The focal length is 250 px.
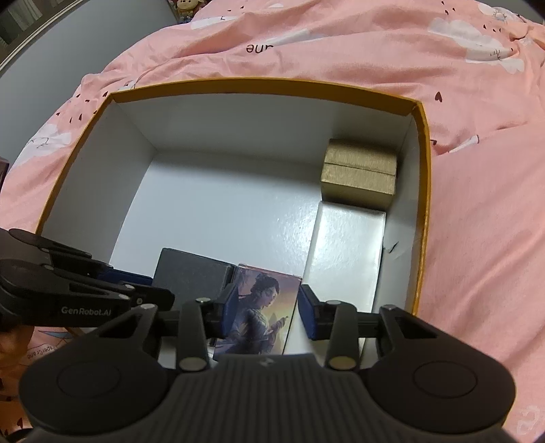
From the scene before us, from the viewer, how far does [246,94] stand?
7.04 inches

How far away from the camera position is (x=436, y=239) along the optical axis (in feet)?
0.515

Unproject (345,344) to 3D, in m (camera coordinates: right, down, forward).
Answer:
(0.022, 0.033, 0.066)

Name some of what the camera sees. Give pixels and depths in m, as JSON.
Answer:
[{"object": "pink bedspread", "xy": [477, 191], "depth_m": 0.142}, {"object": "long white box", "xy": [347, 252], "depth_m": 0.195}, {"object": "gold-brown box", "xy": [359, 172], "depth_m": 0.182}, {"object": "carton", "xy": [259, 85], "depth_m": 0.167}, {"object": "illustrated card box", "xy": [261, 310], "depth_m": 0.199}]

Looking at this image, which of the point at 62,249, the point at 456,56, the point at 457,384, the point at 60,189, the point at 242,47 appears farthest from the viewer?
the point at 242,47

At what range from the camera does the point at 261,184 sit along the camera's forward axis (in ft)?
0.858

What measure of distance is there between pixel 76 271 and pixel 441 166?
328 mm

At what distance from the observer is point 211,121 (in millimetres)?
224

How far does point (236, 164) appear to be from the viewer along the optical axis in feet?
0.901

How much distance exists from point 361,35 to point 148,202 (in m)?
0.374

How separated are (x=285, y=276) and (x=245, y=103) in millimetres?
145

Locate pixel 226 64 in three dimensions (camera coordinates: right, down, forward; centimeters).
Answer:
(-6.7, -25.4, 32.6)

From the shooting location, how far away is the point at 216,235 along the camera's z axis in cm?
25.2

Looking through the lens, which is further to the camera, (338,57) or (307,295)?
(338,57)

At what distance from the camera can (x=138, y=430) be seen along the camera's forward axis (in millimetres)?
32

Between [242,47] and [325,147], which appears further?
[242,47]

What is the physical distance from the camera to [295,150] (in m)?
0.235

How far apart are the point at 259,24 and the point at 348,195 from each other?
0.388 meters
